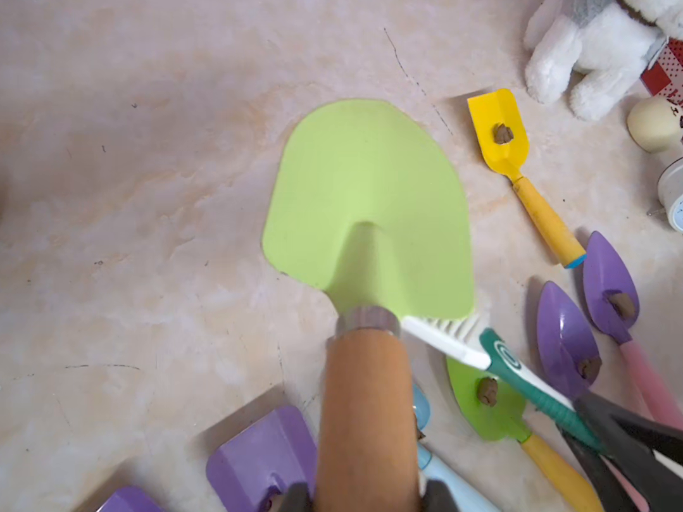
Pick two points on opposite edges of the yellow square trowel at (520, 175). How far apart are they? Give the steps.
Real size ~ 19.5 cm
Endpoints: (483, 94), (561, 264)
Size in the image = sqrt((561 - 483)**2 + (264 - 94)**2) = 187 px
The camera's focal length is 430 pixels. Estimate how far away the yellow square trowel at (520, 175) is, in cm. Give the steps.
Depth = focal length * real size / size in the image = 430 * 19.5 / 187 = 44.8 cm
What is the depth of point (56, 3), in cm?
39.0
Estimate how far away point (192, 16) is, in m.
0.427
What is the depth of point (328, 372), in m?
0.100
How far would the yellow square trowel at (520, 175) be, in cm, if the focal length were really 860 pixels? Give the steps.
Depth = focal length * real size / size in the image = 860 * 19.5 / 187 = 89.7 cm
